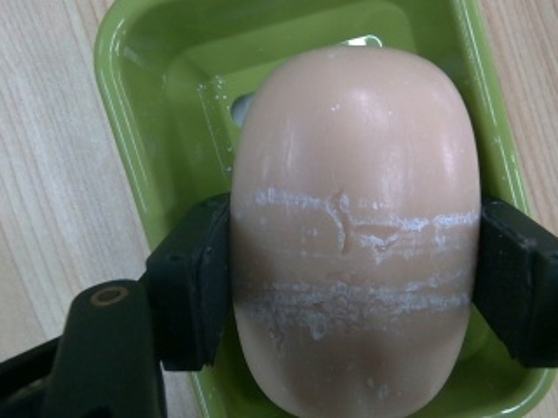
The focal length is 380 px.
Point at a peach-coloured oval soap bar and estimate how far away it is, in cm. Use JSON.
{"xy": [354, 204], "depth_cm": 7.3}
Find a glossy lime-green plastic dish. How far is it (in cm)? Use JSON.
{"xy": [190, 53], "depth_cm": 10.7}
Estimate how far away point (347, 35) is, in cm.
11.4
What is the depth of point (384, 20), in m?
0.109
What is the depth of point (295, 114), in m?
0.076
